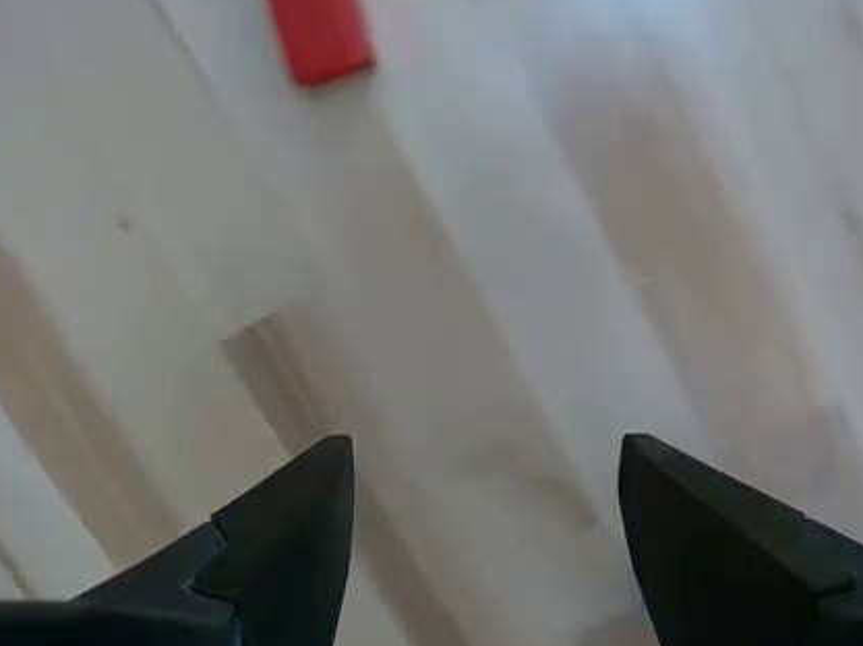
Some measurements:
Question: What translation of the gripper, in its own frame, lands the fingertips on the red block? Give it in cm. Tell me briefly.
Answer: Estimate: 3.9 centimeters to the left, 7.5 centimeters up and 11.0 centimeters forward.

